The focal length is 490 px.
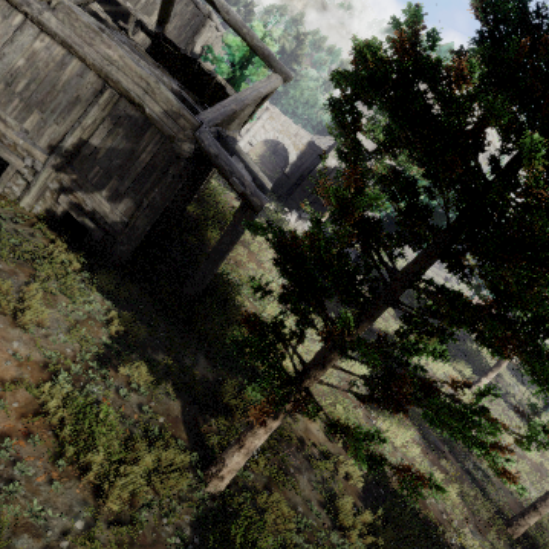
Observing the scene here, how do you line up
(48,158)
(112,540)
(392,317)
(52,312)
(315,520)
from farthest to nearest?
(392,317), (48,158), (315,520), (52,312), (112,540)

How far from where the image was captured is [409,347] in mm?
8750

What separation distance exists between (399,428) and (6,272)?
1112 cm

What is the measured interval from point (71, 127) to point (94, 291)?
160 inches

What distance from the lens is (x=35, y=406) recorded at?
7557 millimetres

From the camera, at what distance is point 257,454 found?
9993mm

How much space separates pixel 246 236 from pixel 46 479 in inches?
587

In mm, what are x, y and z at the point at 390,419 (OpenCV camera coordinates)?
(3312, 3988, 14628)

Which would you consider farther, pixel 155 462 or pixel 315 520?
pixel 315 520

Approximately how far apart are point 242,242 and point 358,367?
7.26 metres

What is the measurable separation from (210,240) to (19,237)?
327 inches

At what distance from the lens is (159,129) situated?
37.1ft

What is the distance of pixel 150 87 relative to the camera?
1116 centimetres

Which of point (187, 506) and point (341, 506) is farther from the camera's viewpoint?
point (341, 506)

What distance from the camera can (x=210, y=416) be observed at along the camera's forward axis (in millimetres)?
10022

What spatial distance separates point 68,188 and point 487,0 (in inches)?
384

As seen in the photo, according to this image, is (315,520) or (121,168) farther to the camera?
(121,168)

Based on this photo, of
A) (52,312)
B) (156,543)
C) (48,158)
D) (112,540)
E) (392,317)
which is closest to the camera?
(112,540)

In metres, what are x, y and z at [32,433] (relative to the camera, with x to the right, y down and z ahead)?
(-3.34, 2.12, 7.23)

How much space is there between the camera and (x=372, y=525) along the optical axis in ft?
34.9

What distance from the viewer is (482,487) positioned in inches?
624

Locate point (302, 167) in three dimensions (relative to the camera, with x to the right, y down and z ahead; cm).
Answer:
(246, -978, 4276)

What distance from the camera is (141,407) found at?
29.4ft
